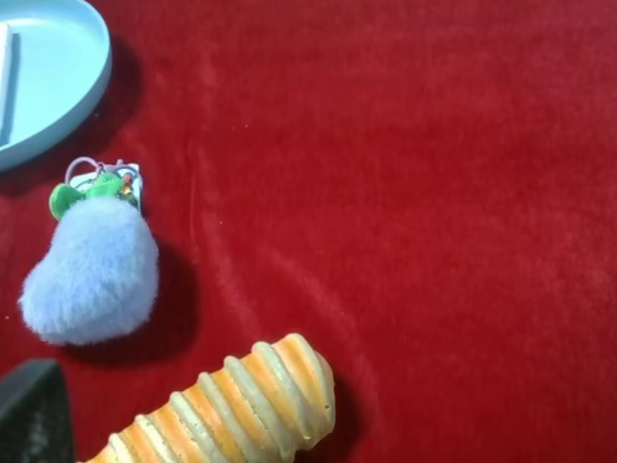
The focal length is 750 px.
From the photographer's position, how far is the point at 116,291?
1.359 ft

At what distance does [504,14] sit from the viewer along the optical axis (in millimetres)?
606

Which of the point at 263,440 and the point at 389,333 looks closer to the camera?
the point at 263,440

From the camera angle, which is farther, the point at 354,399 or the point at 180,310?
the point at 180,310

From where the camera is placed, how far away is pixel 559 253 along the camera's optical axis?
0.456 metres

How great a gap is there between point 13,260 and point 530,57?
39.5 centimetres

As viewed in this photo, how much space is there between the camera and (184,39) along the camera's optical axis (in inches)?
24.66

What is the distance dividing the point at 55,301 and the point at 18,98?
243mm

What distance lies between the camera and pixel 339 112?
0.554 m

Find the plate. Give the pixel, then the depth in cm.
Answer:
(58, 50), 62.6 cm

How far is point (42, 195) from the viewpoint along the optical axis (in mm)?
531

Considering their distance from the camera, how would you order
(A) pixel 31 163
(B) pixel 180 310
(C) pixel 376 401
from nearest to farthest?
(C) pixel 376 401
(B) pixel 180 310
(A) pixel 31 163

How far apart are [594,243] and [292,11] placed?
0.322m

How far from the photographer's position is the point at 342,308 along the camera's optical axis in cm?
44.8

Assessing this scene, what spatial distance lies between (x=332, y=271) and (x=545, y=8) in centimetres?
30.5

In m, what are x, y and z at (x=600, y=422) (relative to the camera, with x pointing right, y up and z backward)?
(0.150, -0.098, -0.388)

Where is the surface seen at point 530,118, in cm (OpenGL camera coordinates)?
(15.7, 8.0, -52.9)

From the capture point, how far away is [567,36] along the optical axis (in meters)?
0.580
